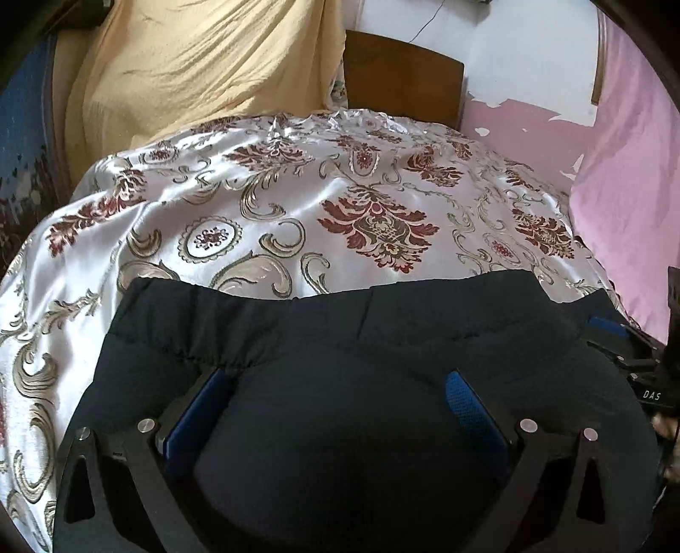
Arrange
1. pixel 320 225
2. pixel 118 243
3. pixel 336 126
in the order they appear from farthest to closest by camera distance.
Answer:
pixel 336 126 → pixel 320 225 → pixel 118 243

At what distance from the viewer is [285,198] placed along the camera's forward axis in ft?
1.01

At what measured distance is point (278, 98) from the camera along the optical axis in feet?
2.46

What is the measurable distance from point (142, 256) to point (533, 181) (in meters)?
1.01

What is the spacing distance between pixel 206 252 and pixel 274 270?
6.7 cm

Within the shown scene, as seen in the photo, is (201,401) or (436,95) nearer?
(201,401)

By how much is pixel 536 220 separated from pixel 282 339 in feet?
1.94

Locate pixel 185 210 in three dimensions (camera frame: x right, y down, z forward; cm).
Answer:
(-15.5, -8.8, 22.7)

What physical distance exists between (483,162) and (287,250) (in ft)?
2.69

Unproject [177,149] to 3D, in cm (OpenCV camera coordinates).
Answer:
(-27.2, -25.1, 33.5)

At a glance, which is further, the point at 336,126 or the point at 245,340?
the point at 336,126

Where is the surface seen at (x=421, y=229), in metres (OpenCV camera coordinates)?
(0.111, -0.087, 0.320)

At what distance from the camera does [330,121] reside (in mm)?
828

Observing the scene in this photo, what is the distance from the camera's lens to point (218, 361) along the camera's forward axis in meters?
0.13

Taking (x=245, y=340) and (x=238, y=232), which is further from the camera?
(x=238, y=232)

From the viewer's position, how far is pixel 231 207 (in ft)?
0.88

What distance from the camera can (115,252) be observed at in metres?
0.17

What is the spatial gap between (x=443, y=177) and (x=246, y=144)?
1.336 ft

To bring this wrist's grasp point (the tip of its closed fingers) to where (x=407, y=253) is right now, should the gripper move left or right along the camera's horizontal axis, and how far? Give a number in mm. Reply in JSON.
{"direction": "right", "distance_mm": 79}

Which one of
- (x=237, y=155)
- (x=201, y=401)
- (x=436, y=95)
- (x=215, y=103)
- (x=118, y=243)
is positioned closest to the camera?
(x=201, y=401)

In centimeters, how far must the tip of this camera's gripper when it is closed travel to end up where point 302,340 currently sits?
2.6

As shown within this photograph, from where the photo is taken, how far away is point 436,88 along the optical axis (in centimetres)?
102.9

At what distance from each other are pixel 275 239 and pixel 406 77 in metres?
1.38

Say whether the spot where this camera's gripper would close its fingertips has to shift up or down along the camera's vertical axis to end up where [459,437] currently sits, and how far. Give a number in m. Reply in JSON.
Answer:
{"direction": "down", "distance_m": 0.022}

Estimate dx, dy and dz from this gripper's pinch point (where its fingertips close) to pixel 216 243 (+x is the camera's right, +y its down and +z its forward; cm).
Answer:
(-11.3, -8.5, 9.5)

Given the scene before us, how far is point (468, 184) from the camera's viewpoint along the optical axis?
47.5 cm

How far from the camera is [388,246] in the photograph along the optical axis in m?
0.29
